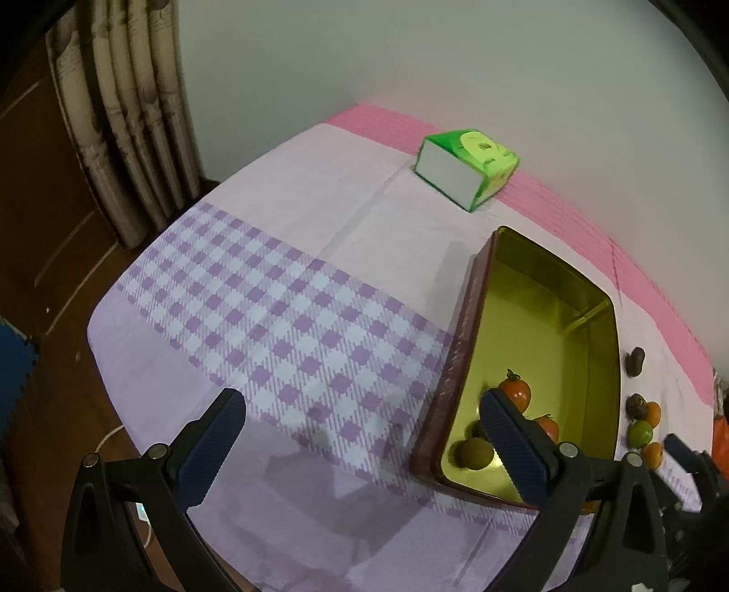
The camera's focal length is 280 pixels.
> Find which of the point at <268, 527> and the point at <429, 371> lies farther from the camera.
The point at <429, 371>.
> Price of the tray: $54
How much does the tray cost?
The tray costs $54.
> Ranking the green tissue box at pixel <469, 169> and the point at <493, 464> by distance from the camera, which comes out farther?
The green tissue box at pixel <469, 169>.
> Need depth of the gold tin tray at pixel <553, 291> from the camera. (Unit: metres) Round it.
0.27 meters.
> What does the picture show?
A robot's dark grippers reach over a table with a checked cloth, a green and white box, and a gold-coloured tray holding some small round produce, with more lying beside it.
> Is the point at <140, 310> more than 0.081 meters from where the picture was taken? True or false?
True.
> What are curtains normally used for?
They are used to cover windows or openings for privacy and to block light.
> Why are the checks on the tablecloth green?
They aren't green; the checks are purple and white.
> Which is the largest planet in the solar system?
Jupiter
